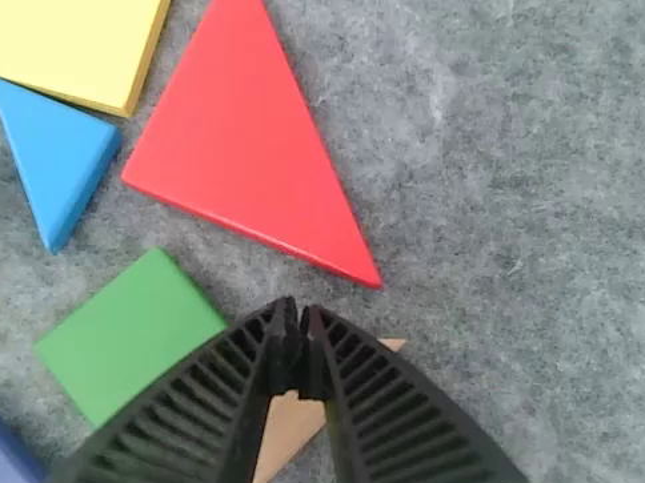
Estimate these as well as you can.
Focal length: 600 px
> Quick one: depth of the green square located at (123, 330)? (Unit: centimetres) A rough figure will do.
14 centimetres
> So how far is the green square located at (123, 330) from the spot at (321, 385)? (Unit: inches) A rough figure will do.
2 inches
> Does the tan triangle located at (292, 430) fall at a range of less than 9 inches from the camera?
yes
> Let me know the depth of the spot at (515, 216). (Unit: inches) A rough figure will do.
6 inches
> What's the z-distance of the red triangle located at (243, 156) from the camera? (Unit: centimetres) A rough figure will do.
15 centimetres
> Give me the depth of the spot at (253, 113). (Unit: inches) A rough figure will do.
6 inches
